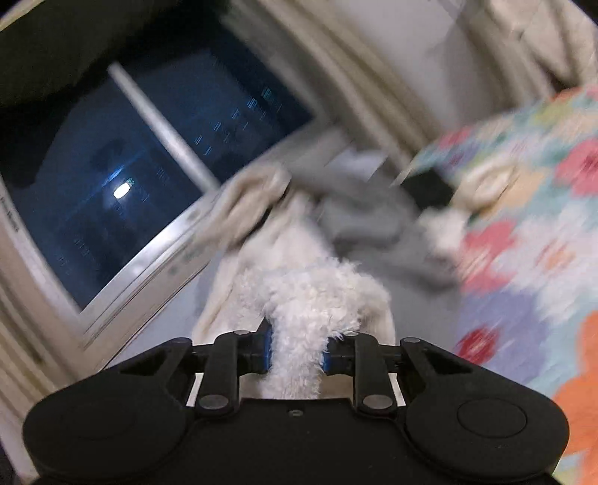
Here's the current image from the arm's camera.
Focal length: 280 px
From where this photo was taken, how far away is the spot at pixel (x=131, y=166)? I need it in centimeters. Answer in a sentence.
The camera sees the spot at pixel (x=131, y=166) at a depth of 87.1 cm.
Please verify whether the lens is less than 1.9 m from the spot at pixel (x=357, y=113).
Yes.
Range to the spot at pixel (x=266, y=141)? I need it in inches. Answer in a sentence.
Measured from the camera, the spot at pixel (x=266, y=141) is 47.7 in away.
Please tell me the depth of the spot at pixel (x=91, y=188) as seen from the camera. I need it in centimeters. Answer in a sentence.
Looking through the camera, the spot at pixel (x=91, y=188) is about 80.6 cm away.
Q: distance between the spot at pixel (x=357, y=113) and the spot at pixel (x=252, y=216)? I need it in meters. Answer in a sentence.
Measured point to point, the spot at pixel (x=357, y=113) and the spot at pixel (x=252, y=216) are 0.881 m apart.
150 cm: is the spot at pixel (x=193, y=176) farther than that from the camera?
No.
